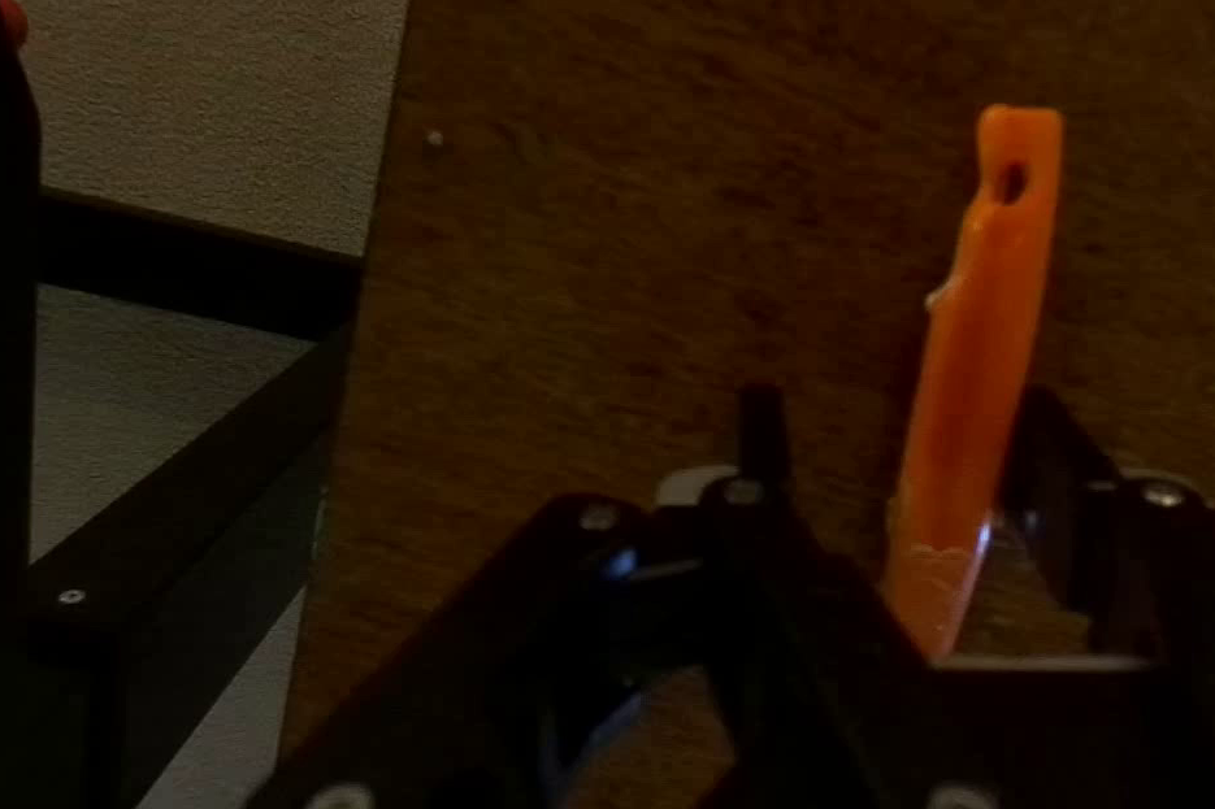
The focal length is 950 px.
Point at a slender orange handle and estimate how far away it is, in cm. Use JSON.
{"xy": [986, 330], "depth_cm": 15.8}
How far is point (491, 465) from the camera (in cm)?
17.6
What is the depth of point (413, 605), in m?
0.186
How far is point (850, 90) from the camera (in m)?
0.155
